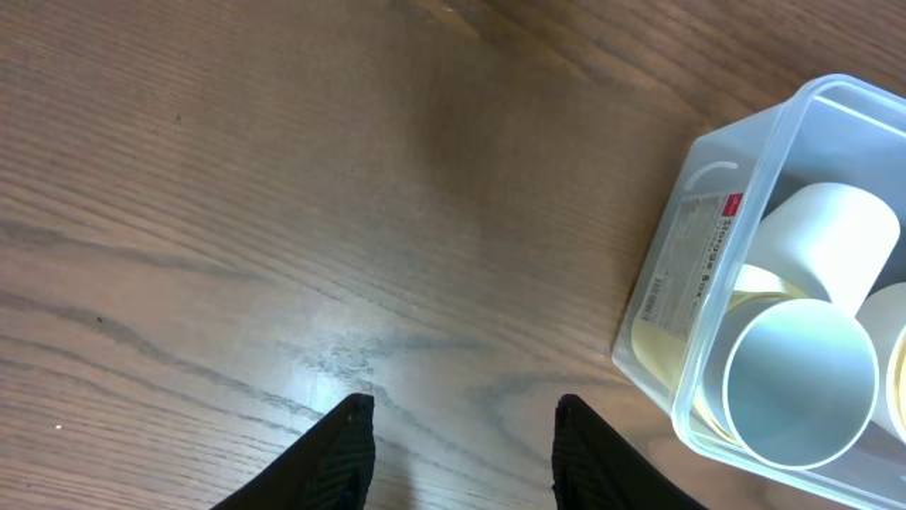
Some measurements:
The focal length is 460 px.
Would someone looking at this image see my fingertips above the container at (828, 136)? No.
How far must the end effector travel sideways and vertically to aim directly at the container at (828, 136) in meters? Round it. Go 0.19 m right and 0.03 m up.
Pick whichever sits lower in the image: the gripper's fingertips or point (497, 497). Point (497, 497) is lower in the image.
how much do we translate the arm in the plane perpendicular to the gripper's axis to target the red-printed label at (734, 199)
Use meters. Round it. 0.13 m right and 0.00 m up.
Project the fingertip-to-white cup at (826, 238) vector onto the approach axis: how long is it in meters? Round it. 0.15 m more.
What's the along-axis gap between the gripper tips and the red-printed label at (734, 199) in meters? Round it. Still 0.14 m.
